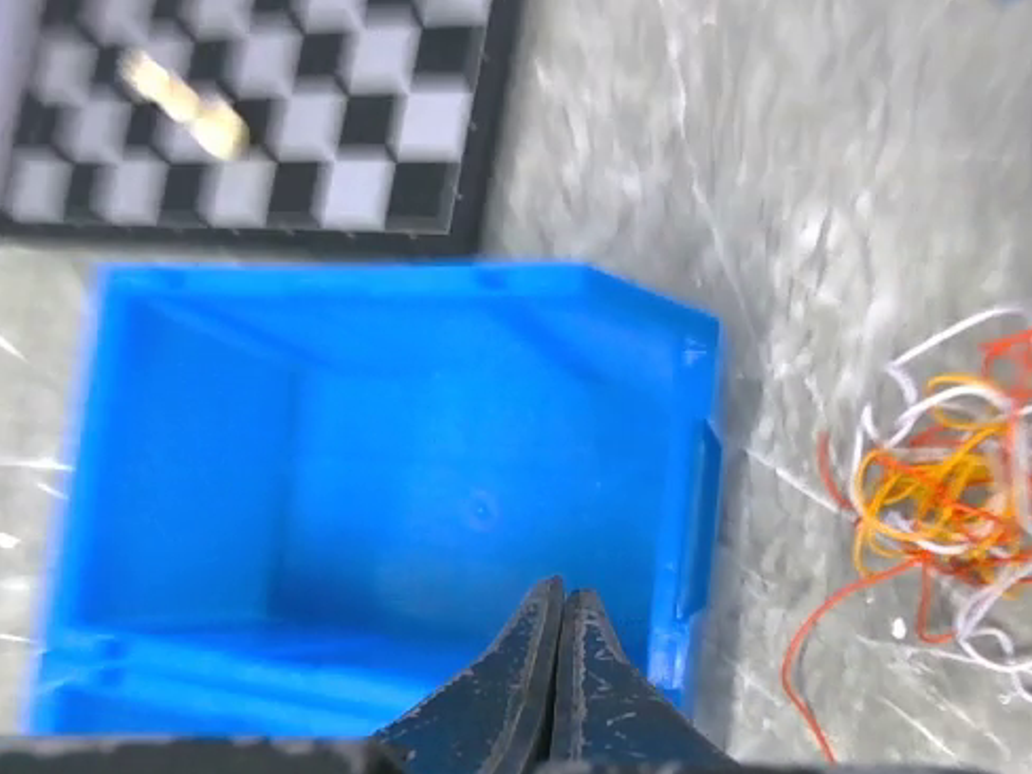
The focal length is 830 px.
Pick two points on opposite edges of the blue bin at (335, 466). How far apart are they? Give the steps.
Physical span ≈ 25.0 cm
Edge pixels: (68, 500), (717, 500)
Apparent span = 717 − 68 = 649 px
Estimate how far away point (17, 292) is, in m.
0.491
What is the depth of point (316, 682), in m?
0.275
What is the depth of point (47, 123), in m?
0.472
